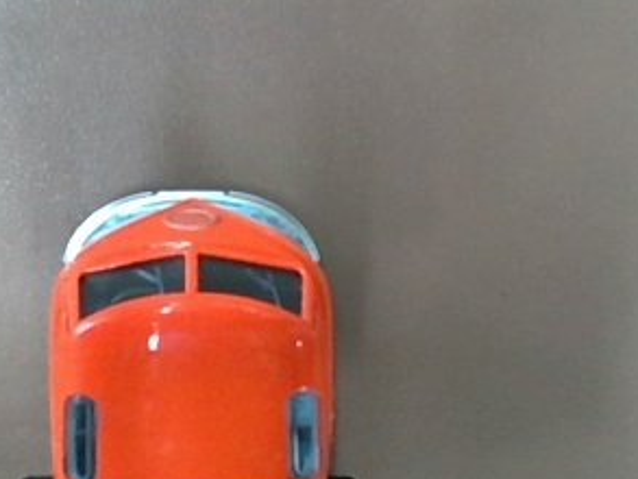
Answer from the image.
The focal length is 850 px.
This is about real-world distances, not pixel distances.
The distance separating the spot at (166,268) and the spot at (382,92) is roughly 0.07 meters.
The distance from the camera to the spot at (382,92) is 0.18 meters.
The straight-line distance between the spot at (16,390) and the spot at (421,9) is 0.12 meters.
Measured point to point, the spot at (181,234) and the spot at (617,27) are 0.11 meters apart.
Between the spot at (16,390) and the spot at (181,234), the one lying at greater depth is the spot at (16,390).
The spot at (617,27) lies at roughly 0.18 meters from the camera.
